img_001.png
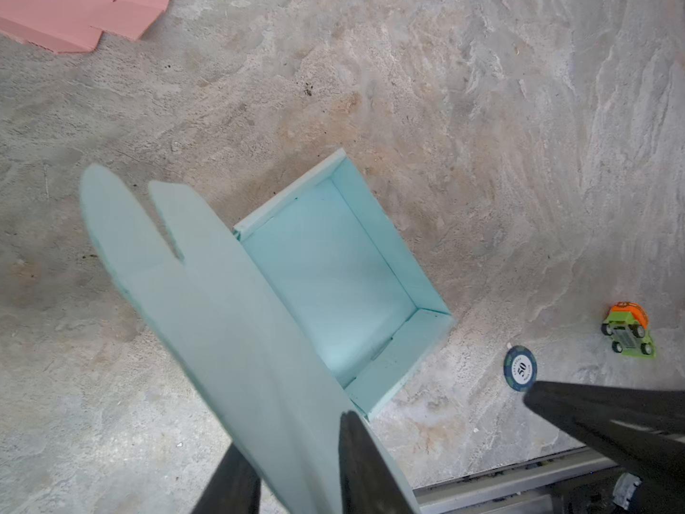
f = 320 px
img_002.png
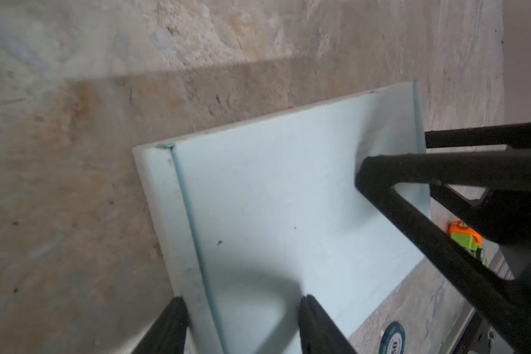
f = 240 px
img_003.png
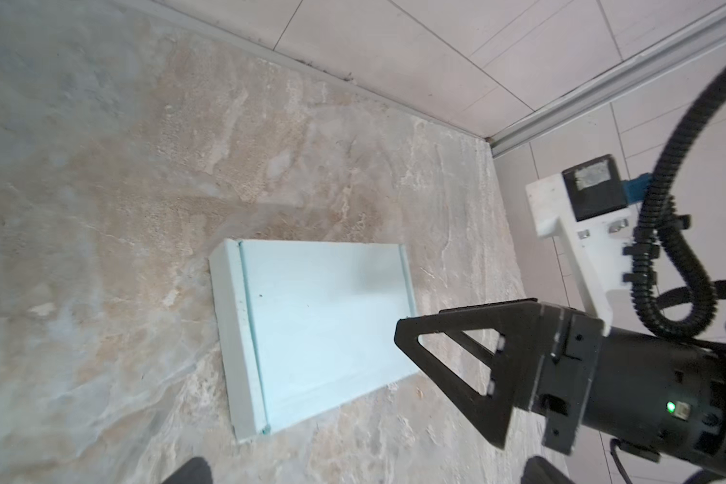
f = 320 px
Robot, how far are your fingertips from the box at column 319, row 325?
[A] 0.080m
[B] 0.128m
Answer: [B]
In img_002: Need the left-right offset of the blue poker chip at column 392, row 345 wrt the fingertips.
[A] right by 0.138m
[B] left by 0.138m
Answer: [A]
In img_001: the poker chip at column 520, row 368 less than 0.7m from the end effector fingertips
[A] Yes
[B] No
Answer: [A]
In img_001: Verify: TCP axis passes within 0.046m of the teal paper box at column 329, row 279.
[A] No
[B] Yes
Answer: [A]
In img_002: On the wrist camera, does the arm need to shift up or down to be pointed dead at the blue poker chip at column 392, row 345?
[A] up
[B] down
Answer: [B]
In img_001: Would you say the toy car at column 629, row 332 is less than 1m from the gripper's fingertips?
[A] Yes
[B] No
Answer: [A]
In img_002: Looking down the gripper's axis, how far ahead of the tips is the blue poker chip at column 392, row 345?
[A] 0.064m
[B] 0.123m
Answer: [A]
